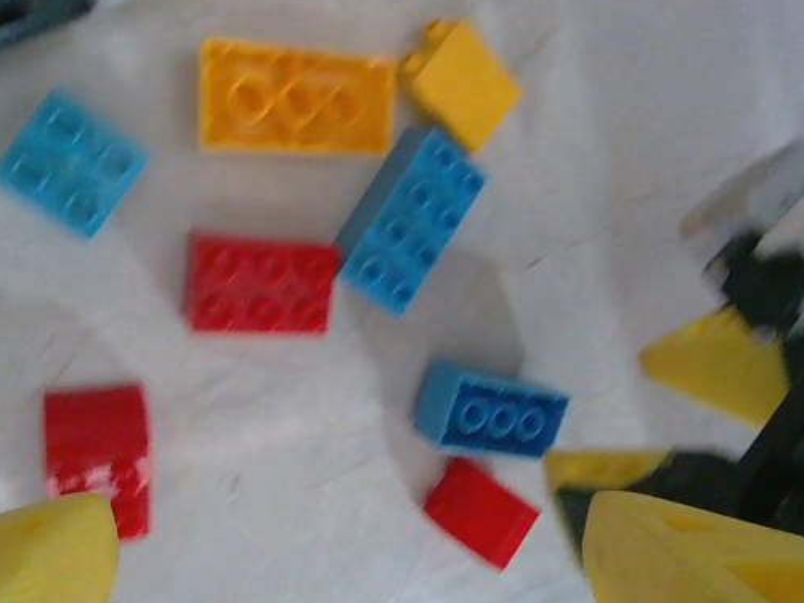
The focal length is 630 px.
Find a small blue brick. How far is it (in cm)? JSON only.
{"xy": [392, 241], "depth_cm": 22.2}
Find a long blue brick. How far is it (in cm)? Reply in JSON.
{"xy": [474, 412], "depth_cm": 26.1}
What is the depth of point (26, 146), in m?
0.171
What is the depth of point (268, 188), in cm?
22.2
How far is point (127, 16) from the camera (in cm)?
19.2
